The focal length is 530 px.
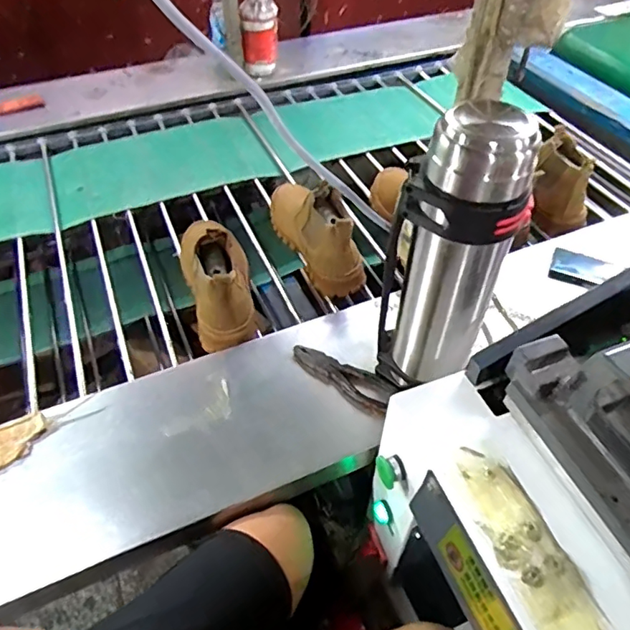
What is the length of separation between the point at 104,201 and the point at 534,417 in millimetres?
992

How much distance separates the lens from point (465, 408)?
58.5cm

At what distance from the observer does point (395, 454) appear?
0.630 meters

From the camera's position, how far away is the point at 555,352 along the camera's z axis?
0.551 m

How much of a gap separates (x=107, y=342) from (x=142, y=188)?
0.426 meters

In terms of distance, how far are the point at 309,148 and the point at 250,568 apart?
4.389 feet

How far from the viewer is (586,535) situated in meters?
0.502

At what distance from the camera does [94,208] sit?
1.123m

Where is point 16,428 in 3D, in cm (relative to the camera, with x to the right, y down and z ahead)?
(-40.7, 15.4, 73.2)

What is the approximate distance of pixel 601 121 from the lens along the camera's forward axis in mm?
1396

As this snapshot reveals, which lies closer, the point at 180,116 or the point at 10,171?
the point at 10,171

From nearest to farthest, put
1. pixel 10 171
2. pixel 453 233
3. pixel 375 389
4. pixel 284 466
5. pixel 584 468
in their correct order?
pixel 584 468
pixel 453 233
pixel 284 466
pixel 375 389
pixel 10 171

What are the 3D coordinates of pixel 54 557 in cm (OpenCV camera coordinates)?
(-30.4, 28.4, 63.0)

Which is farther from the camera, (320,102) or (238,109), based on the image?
(320,102)

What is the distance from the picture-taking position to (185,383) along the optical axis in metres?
0.781

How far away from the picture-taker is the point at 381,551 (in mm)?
805

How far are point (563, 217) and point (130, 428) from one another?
35.73 inches

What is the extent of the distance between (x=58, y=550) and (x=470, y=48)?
0.741 meters

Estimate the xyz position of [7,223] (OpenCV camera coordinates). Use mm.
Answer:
(-627, -188, 1091)

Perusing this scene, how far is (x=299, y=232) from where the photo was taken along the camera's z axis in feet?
3.254

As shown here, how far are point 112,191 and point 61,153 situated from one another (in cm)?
18.8

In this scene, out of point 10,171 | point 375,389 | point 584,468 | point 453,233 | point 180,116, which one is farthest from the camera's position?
point 180,116

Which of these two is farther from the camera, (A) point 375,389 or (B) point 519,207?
(A) point 375,389
